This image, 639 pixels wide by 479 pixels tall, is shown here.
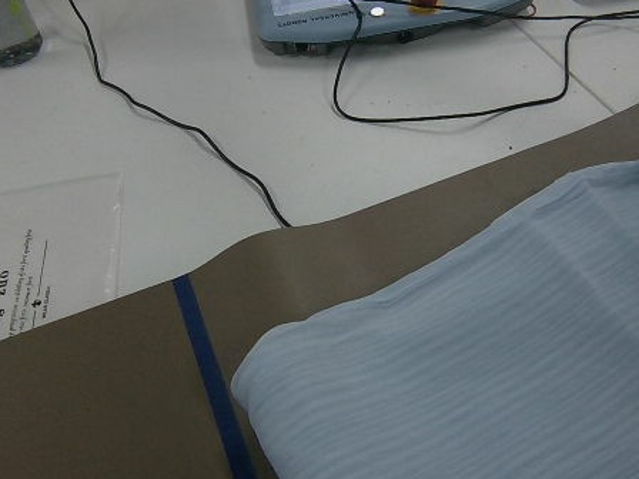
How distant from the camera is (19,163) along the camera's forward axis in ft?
2.094

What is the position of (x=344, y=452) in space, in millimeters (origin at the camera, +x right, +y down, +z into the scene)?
(11, 93, 290)

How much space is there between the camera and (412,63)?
67.8 centimetres

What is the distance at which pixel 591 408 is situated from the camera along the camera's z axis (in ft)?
1.018

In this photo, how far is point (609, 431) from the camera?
0.302 m

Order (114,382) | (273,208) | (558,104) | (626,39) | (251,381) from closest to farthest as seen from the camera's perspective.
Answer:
(251,381), (114,382), (273,208), (558,104), (626,39)

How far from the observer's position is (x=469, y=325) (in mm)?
348

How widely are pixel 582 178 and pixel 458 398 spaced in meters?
0.156

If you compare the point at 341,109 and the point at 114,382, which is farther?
the point at 341,109

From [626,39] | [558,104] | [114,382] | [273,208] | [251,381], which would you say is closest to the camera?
[251,381]

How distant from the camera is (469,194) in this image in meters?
0.411

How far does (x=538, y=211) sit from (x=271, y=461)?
0.659ft

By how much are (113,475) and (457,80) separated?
1.610 feet

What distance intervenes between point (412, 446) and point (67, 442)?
16.8 cm

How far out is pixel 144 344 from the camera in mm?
364

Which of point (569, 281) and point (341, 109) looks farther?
point (341, 109)

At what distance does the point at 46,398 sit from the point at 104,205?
0.269 meters

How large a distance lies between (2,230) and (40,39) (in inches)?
11.24

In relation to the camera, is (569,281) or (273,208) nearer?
(569,281)

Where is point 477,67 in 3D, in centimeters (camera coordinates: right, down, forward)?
(15.9, -17.4, 66.4)

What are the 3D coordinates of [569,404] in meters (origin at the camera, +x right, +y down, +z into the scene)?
(0.121, 0.079, 0.313)

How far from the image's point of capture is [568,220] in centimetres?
37.3

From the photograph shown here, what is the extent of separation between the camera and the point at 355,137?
0.614 metres
